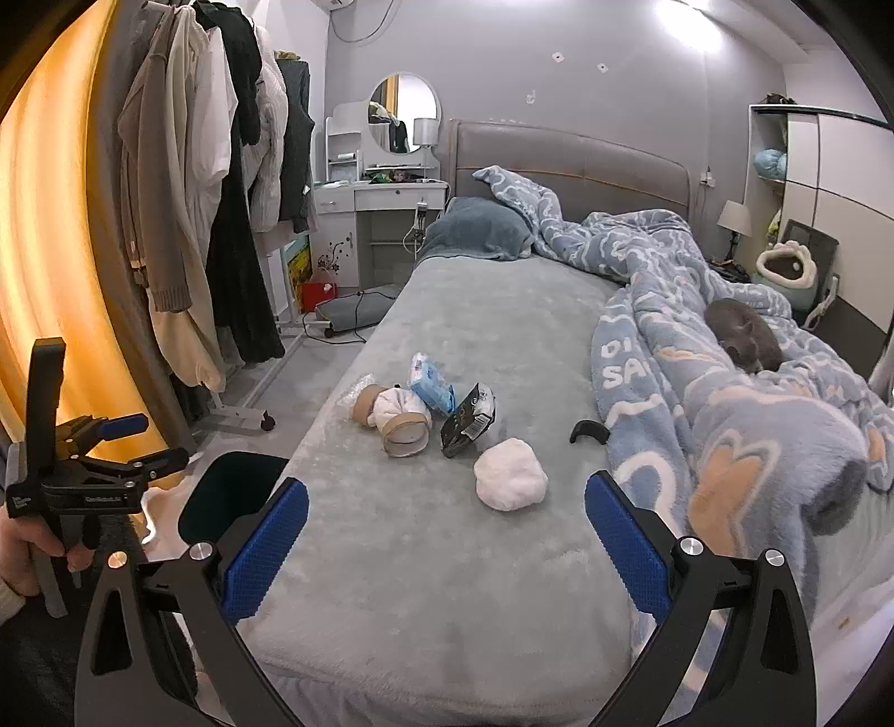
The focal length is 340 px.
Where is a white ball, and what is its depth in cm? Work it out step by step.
Position in the image: (510, 475)
Edges: (477, 494), (539, 463)
Span in pixels = √((539 - 477)² + (494 - 463)²) = 69 px
True span ≈ 6.4 cm
Distance = focal length × true span / span in pixels = 340 × 6.4 / 69 = 31.5 cm
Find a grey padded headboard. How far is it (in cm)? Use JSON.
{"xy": [594, 175], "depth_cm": 155.7}
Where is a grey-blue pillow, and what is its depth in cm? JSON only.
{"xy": [473, 225], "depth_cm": 117.1}
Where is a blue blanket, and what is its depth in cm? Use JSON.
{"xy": [737, 445], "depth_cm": 17.8}
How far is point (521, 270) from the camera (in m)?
1.01
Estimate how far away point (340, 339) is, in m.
1.54
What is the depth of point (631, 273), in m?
0.74
